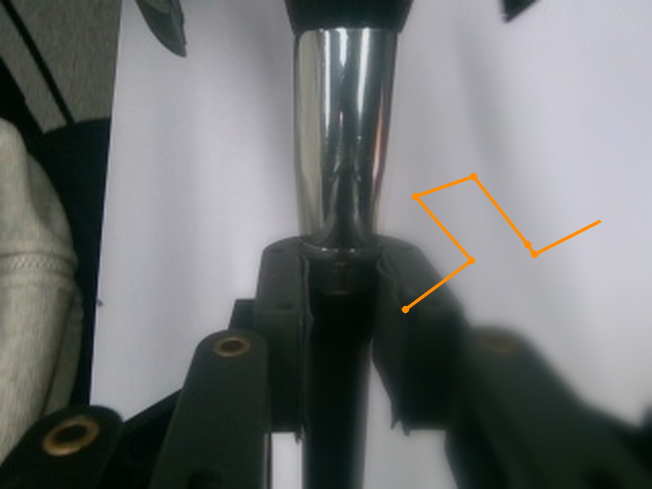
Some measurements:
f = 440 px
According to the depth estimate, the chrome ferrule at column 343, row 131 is 3.3 inches from the camera.
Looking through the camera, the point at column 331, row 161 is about 3.4 inches away.
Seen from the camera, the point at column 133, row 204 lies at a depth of 8.6 inches.
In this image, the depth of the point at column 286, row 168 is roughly 9.0 inches.
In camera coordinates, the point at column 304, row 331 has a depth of 3.0 inches.
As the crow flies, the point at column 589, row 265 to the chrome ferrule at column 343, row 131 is 7.4 inches.
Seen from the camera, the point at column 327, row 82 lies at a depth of 3.2 inches.
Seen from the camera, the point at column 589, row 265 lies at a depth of 8.8 inches.
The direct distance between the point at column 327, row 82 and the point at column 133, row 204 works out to 6.6 inches.
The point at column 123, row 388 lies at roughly 7.6 inches from the camera.
